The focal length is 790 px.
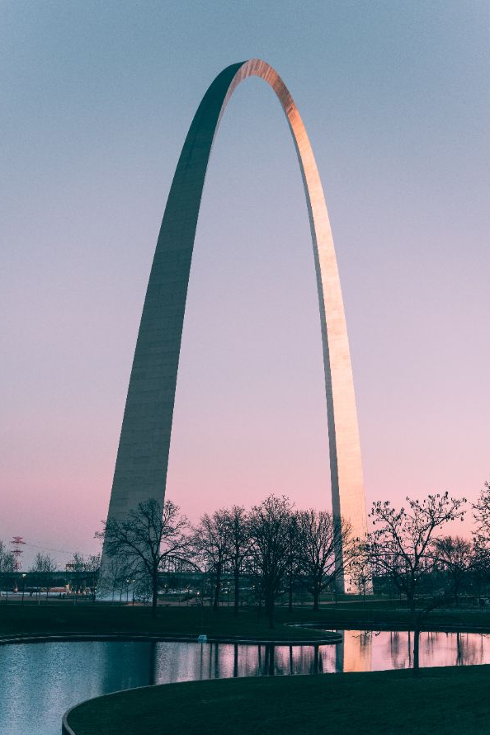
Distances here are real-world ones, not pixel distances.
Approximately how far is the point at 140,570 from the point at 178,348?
1665cm

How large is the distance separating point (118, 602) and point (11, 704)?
3552cm

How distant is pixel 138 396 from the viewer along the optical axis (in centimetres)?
5798

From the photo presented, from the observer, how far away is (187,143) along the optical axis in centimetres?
6250

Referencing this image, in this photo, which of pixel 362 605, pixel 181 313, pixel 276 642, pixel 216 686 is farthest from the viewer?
pixel 362 605

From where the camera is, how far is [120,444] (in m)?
57.9

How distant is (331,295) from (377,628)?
29107 mm

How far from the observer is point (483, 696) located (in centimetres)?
1740

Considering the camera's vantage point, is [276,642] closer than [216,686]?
No

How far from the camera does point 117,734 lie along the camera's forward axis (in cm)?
1992

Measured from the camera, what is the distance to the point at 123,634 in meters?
44.1

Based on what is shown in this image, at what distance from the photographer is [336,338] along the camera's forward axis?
2779 inches

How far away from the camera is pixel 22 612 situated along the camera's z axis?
161ft

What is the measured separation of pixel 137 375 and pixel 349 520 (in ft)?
86.3

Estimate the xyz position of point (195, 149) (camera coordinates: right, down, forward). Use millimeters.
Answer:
(-3828, -16958, 61621)

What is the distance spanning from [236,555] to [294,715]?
4462cm

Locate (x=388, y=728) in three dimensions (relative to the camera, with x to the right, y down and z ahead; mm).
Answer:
(2953, 7413, 16131)

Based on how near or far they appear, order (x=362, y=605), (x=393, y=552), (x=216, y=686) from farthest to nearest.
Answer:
(x=362, y=605) > (x=393, y=552) > (x=216, y=686)

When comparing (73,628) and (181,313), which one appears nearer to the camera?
(73,628)

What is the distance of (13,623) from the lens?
148 feet

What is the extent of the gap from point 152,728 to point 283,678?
298 inches

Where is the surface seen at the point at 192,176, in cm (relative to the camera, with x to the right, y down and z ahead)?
(-402, -1462, 6068)

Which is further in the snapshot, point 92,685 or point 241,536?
point 241,536
